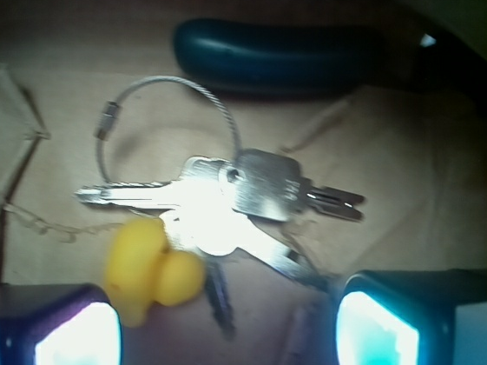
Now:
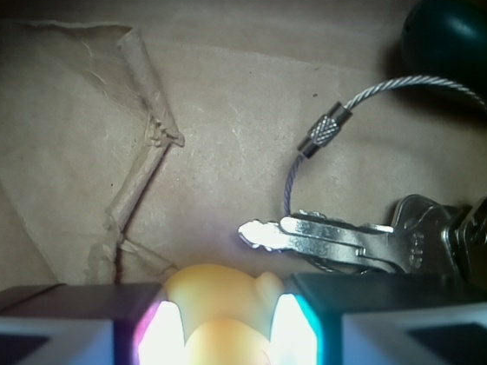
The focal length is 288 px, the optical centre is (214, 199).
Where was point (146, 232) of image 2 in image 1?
[24, 198]
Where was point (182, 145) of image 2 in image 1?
[48, 138]
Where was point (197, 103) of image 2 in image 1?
[58, 110]
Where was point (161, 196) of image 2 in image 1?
[34, 173]
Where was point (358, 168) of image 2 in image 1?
[167, 142]
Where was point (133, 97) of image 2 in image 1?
[16, 110]
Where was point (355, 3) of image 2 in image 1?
[160, 32]
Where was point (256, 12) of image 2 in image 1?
[96, 46]
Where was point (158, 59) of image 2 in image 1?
[34, 83]
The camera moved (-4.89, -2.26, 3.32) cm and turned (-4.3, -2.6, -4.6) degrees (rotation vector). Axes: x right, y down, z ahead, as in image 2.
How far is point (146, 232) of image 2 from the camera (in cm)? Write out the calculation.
Same point in image 1: (24, 198)
Lens distortion: too large to triangulate
Estimated depth ≈ 7.4 cm
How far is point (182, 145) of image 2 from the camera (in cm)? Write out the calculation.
Same point in image 1: (48, 138)
Lens distortion: small
With the camera's turn undone = (48, 138) rotated by (4.3, 2.6, 4.6) degrees = (68, 104)
Parallax in x = 68 − 182 = -114 px
Pixels from centre = 68 − 214 = -146 px
Depth = (focal length × move right − pixels from centre × move ahead) ÷ parallax = (288 × (-4.89) − (-146) × 3.32) ÷ (-114) = (-1408.32 − (-484.72)) ÷ (-114) = -923.6 ÷ (-114) = 8.1 cm
